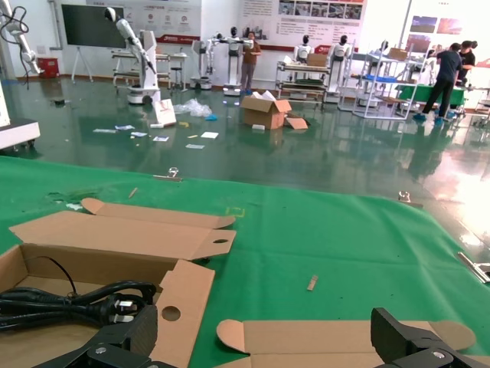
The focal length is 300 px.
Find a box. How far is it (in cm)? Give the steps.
Position in the image: (261, 111)
Edge pixels: (243, 111), (284, 115)
Size in pixels = √((284 - 243)² + (115 - 111)²) = 41 px
Physical size ≈ 56.4 cm
Depth = focal length · physical size / size in pixels = 300 · 56.4 / 41 = 412.7 cm
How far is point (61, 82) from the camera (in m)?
5.594
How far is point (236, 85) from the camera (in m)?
5.541
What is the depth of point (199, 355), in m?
0.324
